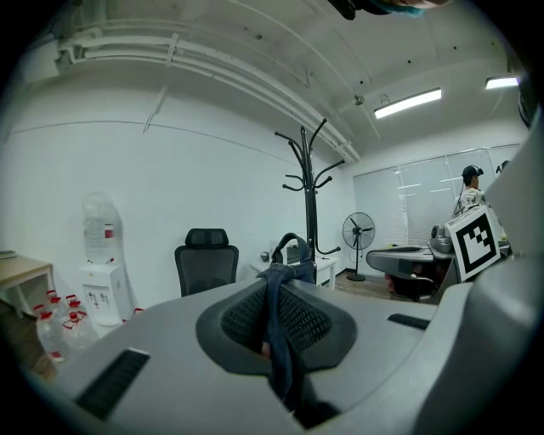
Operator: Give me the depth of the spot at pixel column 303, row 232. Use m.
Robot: Roughly 2.054 m.
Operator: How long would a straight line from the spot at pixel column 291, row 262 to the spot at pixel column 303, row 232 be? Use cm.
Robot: About 94.6 cm.
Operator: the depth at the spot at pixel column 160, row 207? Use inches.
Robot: 36.9 in from the camera.
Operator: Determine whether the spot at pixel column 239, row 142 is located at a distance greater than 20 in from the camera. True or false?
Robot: true
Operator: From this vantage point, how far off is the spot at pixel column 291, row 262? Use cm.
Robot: Close to 118.7 cm.
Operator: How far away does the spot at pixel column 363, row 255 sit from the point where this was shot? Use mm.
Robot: Somewhere near 2567 mm.
